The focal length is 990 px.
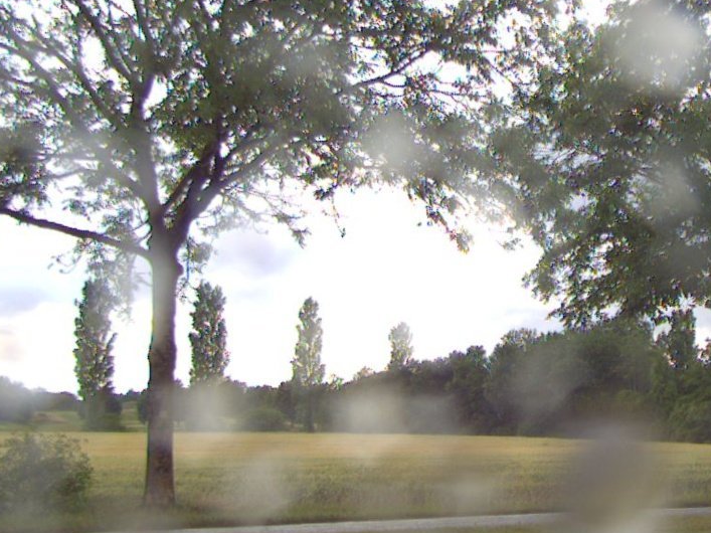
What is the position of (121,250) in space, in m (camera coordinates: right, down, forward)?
(-4.38, -0.23, 19.63)

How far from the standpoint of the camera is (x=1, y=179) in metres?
17.8

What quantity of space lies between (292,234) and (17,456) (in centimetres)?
804

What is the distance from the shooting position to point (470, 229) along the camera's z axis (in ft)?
51.2

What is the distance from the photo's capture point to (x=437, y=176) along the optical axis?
1240 centimetres

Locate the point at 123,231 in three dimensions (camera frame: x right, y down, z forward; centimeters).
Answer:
(-441, -60, 1993)

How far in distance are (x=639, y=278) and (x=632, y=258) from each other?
696mm

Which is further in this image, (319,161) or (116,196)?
(116,196)

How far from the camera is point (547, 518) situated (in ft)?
45.1

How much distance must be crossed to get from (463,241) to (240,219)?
9.10 meters

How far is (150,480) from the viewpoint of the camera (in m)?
16.7

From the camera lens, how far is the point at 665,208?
19124mm

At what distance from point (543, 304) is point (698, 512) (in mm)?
8986

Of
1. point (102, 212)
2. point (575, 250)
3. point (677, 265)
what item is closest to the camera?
point (677, 265)

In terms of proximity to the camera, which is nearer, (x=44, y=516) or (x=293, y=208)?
(x=44, y=516)

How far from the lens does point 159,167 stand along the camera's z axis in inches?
759

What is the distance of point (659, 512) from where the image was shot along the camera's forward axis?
14384 mm

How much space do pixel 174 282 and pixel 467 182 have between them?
8726 mm

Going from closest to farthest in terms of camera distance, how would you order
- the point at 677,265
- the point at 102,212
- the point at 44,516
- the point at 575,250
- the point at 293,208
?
the point at 44,516 → the point at 677,265 → the point at 102,212 → the point at 293,208 → the point at 575,250

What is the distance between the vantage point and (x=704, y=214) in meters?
18.9

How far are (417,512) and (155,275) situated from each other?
577 centimetres

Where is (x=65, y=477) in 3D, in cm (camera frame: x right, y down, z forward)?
(-476, 338, 1676)

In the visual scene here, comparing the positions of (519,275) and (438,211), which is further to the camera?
(519,275)
